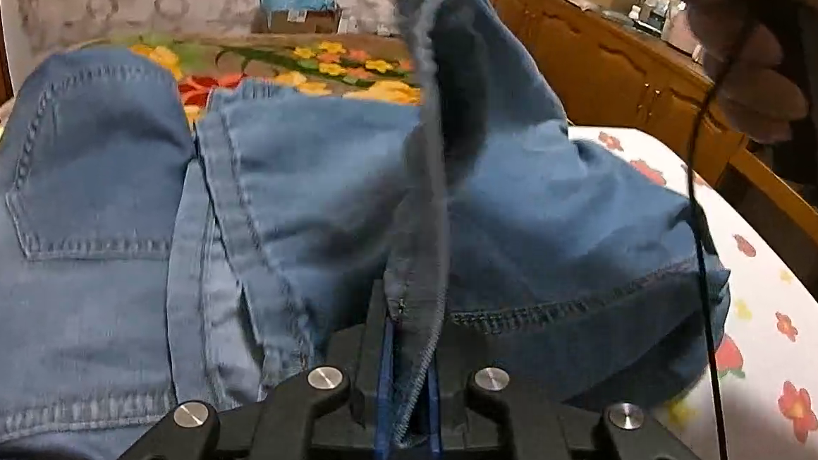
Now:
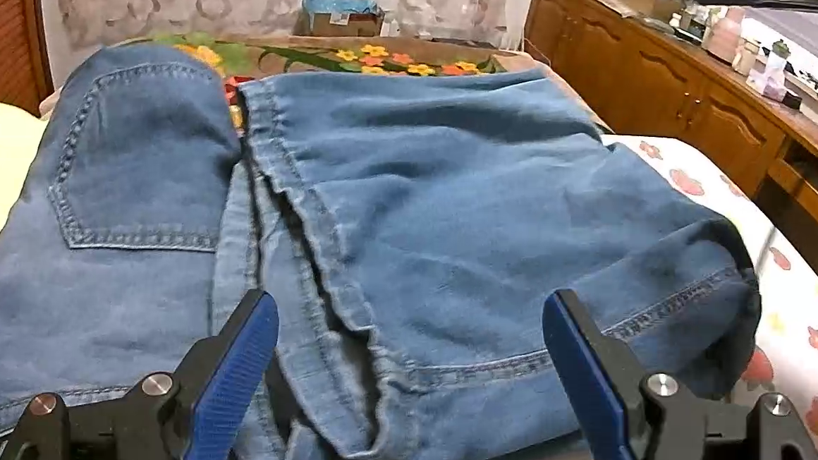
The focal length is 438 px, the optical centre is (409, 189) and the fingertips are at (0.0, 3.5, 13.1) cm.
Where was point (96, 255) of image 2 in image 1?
[54, 266]
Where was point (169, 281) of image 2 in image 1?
[125, 290]
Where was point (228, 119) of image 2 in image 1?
[183, 120]
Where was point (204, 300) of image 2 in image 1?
[160, 307]
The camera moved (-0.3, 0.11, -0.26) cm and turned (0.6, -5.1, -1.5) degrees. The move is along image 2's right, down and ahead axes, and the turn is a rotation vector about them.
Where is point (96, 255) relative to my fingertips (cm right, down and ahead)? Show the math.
Match in image 1: (54, 266)
Lens distortion: too large to triangulate
Depth ≈ 14.7 cm
Right of the camera ≈ -13.1 cm
Down from the camera ≈ 2.8 cm
From the fingertips = (right, down, depth) − fingertips = (-13.1, 2.8, 14.7) − (0.0, 3.5, 13.1) = (-13.1, -0.7, 1.6) cm
Between the fingers? no
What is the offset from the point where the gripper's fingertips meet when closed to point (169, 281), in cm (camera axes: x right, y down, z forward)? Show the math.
Match in image 1: (125, 290)
Lens distortion: too large to triangulate
Depth ≈ 15.3 cm
Right of the camera ≈ -9.6 cm
Down from the camera ≈ 3.7 cm
From the fingertips = (right, down, depth) − fingertips = (-9.6, 3.7, 15.3) − (0.0, 3.5, 13.1) = (-9.6, 0.2, 2.2) cm
Between the fingers? no
